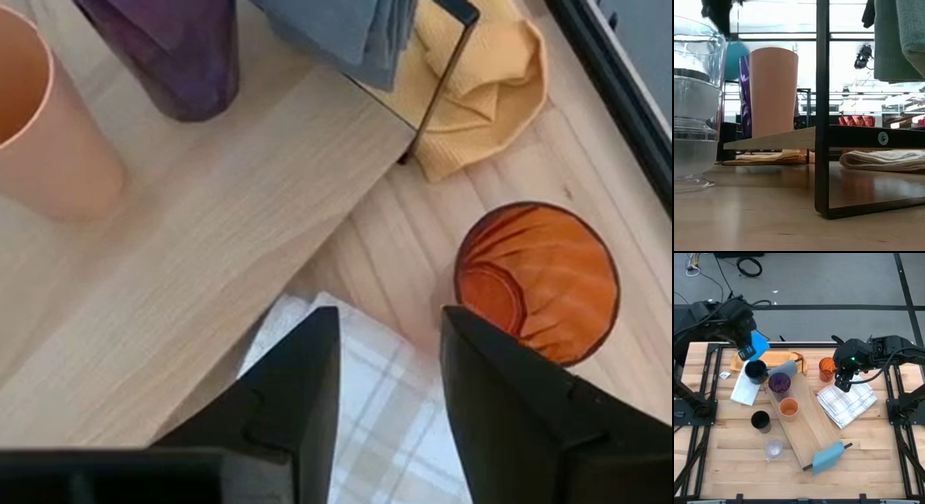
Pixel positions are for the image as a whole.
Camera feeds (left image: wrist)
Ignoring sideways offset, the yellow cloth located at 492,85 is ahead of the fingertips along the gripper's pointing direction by 35 centimeters.
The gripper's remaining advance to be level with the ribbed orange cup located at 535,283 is 26 centimeters.
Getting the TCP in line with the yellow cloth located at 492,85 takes 10 centimeters right and 1 centimeter up.
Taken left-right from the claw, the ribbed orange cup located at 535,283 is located 12 centimeters right.
